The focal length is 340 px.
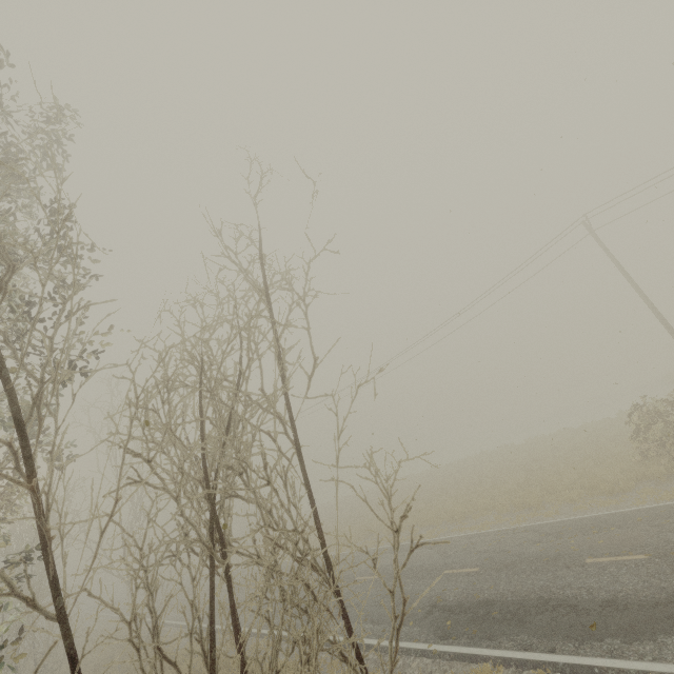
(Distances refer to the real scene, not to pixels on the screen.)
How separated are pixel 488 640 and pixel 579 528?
588 cm

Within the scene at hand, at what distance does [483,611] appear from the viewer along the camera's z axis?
9.50 metres

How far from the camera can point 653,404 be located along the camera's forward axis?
14836 millimetres

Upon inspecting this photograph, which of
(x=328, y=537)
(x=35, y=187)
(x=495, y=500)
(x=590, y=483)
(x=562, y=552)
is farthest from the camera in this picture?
(x=328, y=537)

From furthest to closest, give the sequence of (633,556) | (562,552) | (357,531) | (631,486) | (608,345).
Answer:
(608,345), (357,531), (631,486), (562,552), (633,556)

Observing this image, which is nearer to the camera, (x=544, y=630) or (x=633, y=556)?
(x=544, y=630)

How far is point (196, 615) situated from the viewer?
4.59m

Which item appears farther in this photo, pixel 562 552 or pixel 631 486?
pixel 631 486

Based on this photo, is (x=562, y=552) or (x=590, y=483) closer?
(x=562, y=552)

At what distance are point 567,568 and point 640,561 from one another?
1.81 meters

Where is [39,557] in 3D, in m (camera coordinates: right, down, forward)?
(-6.30, 4.67, 7.13)

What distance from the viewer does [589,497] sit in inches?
567

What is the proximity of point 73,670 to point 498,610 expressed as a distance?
33.1 feet

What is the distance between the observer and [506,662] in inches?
300

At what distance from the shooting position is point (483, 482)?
23.0 meters

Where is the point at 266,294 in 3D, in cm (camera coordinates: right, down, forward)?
(-136, -83, 657)

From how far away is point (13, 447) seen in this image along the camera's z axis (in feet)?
12.9

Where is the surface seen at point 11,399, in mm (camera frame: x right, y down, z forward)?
(-3580, 688, 3701)

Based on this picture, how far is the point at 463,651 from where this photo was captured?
27.7 ft
